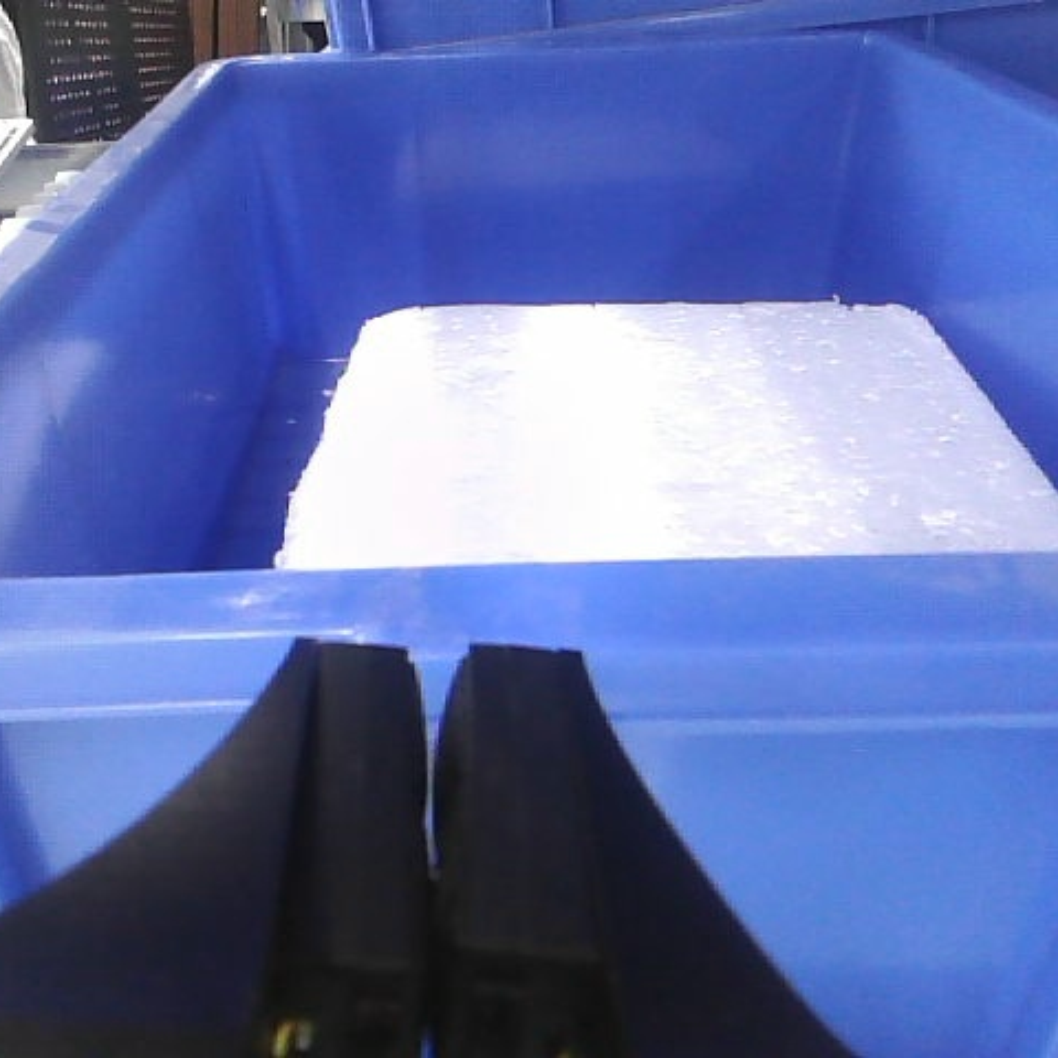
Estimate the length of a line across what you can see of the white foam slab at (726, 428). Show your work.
True size: about 23.7 cm
Endpoints: (319, 439), (1007, 421)
Apparent size = sqrt((1007 - 319)^2 + (439 - 421)^2) = 688 px
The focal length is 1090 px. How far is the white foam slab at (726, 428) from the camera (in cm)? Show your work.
Depth = focal length * true size / apparent size = 1090 * 23.7 / 688 = 37.5 cm
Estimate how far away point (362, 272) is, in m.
0.603
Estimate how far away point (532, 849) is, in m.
0.086
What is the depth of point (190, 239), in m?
0.452
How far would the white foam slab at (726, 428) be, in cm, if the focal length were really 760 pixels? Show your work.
Depth = focal length * true size / apparent size = 760 * 23.7 / 688 = 26.2 cm
